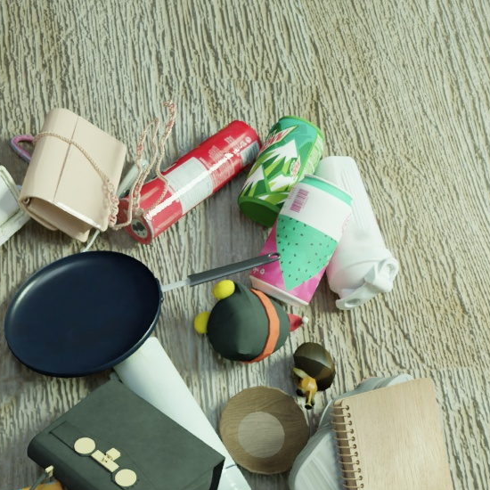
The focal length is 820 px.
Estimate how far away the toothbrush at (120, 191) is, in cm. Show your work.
Edge pixels: (146, 159), (80, 251)
Actual span across the view ~ 15.7 cm
Span in pixels = sqrt((146 - 80)**2 + (251 - 159)**2) = 113 px
Distance from the camera = focal length * actual span / span in pixels = 820 * 15.7 / 113 = 113.9 cm
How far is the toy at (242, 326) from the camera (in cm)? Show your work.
Edge pixels: (216, 282), (296, 329)
Actual span across the view ~ 12.1 cm
Span in pixels = sqrt((296 - 216)**2 + (329 - 282)**2) = 93 px
Distance from the camera = focal length * actual span / span in pixels = 820 * 12.1 / 93 = 106.7 cm
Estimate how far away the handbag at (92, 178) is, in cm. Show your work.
Edge pixels: (12, 144), (166, 144)
Actual span across the view ~ 19.8 cm
Span in pixels = 166 - 12 = 154 px
Distance from the camera = focal length * actual span / span in pixels = 820 * 19.8 / 154 = 105.4 cm
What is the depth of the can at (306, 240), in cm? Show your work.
Edge pixels: (329, 182), (275, 298)
Actual span across the view ~ 17.1 cm
Span in pixels = sqrt((329 - 275)**2 + (298 - 182)**2) = 128 px
Distance from the camera = focal length * actual span / span in pixels = 820 * 17.1 / 128 = 109.5 cm
